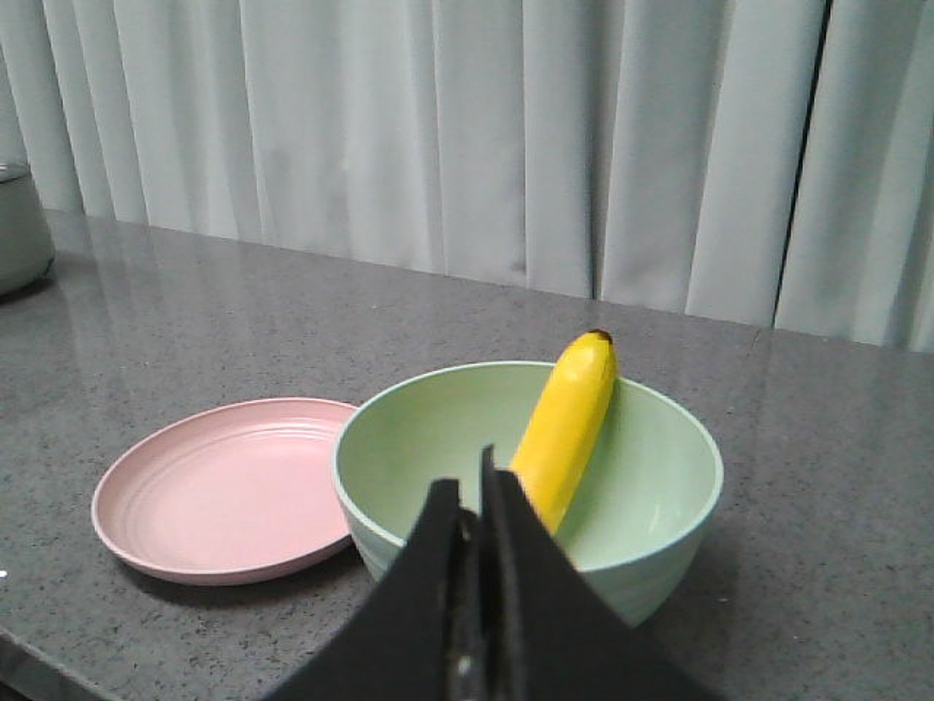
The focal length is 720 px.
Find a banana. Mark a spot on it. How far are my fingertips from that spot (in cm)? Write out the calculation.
Where the fingertips would meet: pixel (481, 531), depth ~ 11.7 cm
Banana: pixel (556, 446), depth ~ 41.0 cm
Ahead = object depth - fingertip depth = 41.0 - 11.7 = 29.3 cm
Right of the fingertips ~ 5.1 cm
Down from the fingertips ~ 3.2 cm
Total distance = sqrt(ahead**2 + right**2 + down**2) = sqrt(29.3**2 + 5.1**2 + 3.2**2) = 29.9 cm
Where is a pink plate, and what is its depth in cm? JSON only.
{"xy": [222, 500], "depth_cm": 48.7}
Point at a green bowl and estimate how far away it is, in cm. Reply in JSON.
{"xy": [631, 533], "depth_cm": 41.8}
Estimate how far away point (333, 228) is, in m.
1.009
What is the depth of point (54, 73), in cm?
119.4
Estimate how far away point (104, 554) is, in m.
0.448
